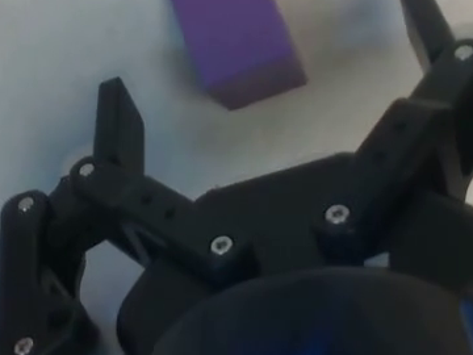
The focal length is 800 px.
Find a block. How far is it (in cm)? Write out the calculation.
Position in the image: (234, 17)
Edges: (184, 42), (276, 5)
Size in the image = √((276 − 184)² + (42 − 5)²) = 99 px
True size ≈ 2.9 cm
Depth = focal length × true size ÷ size in the image = 800 × 2.9 ÷ 99 = 23.4 cm
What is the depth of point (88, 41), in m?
0.264
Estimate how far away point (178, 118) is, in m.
0.280
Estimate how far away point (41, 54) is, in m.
0.268
